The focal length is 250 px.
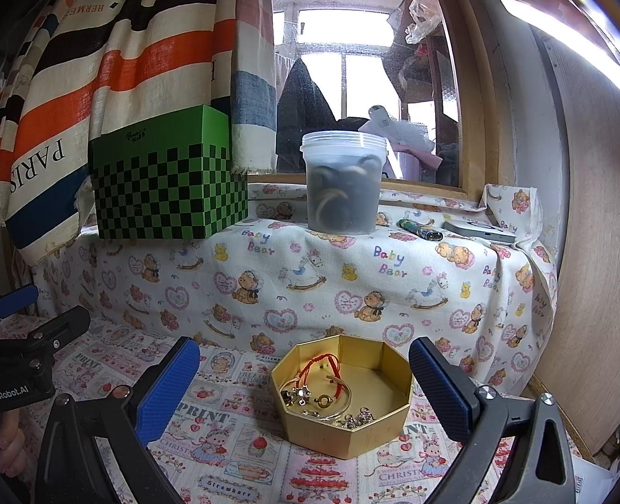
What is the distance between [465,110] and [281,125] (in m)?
0.401

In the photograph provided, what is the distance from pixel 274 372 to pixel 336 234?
14.5 cm

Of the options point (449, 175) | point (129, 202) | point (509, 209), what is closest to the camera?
point (129, 202)

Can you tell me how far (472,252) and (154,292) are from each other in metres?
0.373

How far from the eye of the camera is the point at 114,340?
0.249m

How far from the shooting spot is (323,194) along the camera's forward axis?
0.248 m

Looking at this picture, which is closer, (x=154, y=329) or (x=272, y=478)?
(x=272, y=478)

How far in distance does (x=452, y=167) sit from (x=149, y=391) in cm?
50.3

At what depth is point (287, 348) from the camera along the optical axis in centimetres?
27.0

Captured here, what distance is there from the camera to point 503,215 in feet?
0.914

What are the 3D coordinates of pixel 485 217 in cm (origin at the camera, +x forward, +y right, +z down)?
(32.4, 27.8, -5.9)

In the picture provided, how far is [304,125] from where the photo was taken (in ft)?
1.762

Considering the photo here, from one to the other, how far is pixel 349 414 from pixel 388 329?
10.5cm

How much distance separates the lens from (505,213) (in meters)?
0.275

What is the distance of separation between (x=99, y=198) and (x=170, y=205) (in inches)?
4.78

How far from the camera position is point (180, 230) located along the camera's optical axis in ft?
0.735

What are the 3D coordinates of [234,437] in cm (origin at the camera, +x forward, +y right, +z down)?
(15.3, -6.1, 14.7)

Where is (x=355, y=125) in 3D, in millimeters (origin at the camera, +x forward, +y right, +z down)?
(444, 90, -250)

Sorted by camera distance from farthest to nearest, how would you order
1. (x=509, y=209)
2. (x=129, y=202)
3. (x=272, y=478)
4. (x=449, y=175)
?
(x=449, y=175) > (x=509, y=209) > (x=129, y=202) > (x=272, y=478)

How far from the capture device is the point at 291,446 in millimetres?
151

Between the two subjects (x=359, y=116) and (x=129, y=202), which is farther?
(x=359, y=116)

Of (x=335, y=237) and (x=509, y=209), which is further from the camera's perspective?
(x=509, y=209)

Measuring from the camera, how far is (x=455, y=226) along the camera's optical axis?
0.268 m
